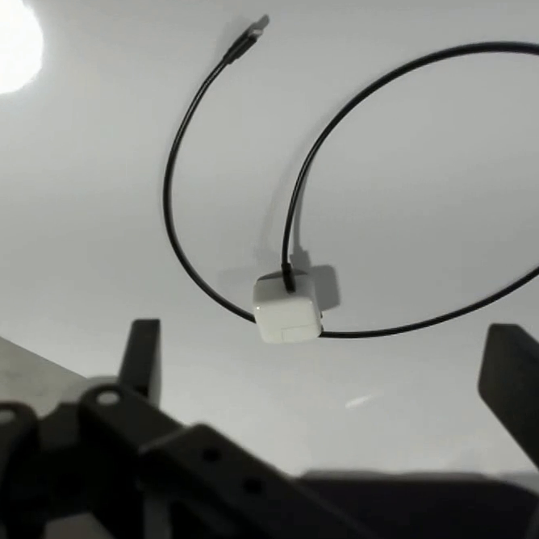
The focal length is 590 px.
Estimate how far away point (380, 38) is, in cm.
31.7
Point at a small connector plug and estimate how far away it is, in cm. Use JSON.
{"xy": [252, 37], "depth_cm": 32.1}
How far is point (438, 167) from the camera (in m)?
0.367
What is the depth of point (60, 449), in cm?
10.9
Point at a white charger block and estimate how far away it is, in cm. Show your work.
Location: (290, 314)
Edge pixels: (281, 272), (291, 342)
Size in pixels = √((291 - 281)² + (342 - 272)²) = 71 px
Real size ≈ 5.4 cm
Distance from the camera = focal length × real size / size in pixels = 590 × 5.4 / 71 = 44.9 cm
